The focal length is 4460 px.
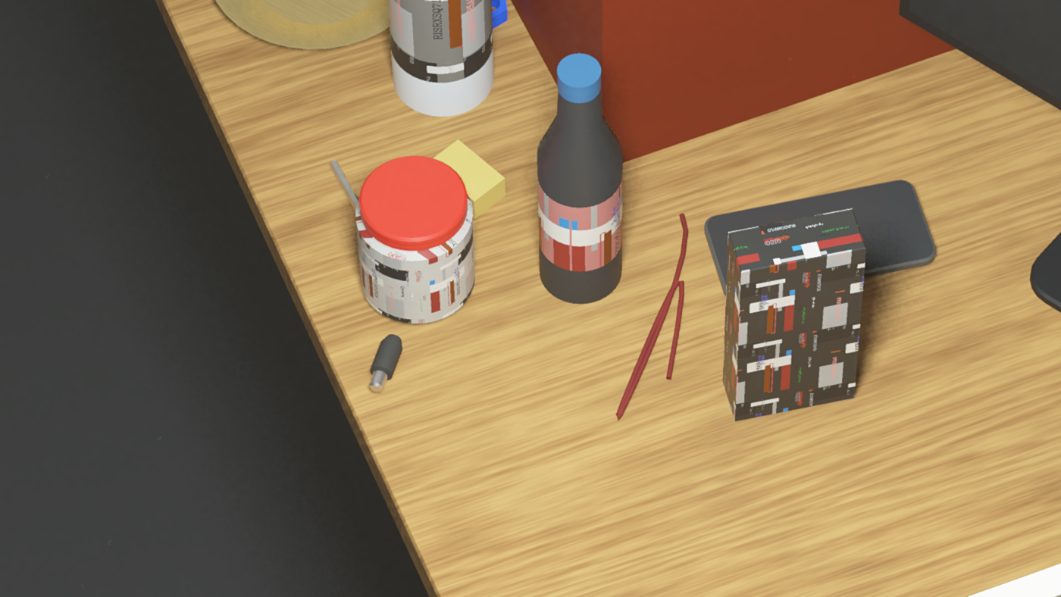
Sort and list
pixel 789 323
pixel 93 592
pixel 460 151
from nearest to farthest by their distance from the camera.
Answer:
pixel 789 323 < pixel 460 151 < pixel 93 592

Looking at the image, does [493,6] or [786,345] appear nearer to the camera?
[786,345]

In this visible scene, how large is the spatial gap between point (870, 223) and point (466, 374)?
0.32 metres

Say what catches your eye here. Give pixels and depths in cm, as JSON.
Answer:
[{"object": "bottle", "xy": [580, 190], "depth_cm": 311.0}, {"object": "block", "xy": [474, 176], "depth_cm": 326.2}]

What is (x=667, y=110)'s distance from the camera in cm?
326.6

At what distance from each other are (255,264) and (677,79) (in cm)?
92.2

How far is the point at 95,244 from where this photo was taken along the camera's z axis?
4097 mm

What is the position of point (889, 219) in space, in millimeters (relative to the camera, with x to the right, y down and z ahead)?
(261, -58, 3250)

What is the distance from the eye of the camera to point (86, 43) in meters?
4.24

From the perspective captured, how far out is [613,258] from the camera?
10.479 feet

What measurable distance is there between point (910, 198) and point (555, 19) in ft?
0.95

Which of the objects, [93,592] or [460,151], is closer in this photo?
[460,151]

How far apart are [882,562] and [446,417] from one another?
327 millimetres

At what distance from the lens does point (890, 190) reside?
3265 mm

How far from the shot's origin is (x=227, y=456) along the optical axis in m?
3.96

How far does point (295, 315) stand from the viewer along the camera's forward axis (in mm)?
4047

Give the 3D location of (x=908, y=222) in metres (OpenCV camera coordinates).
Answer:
(0.275, -0.055, 3.248)

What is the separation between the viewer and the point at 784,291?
119.72 inches
